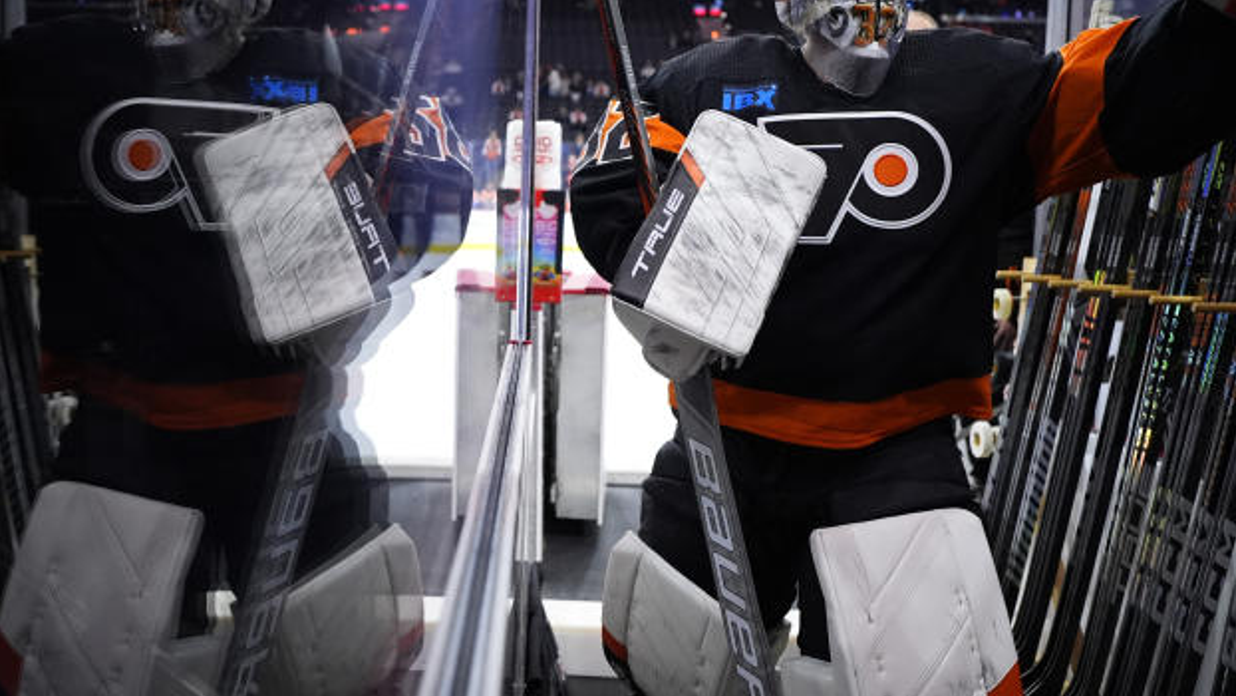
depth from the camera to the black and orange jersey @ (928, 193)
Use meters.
2.63

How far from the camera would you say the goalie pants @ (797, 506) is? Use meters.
2.71

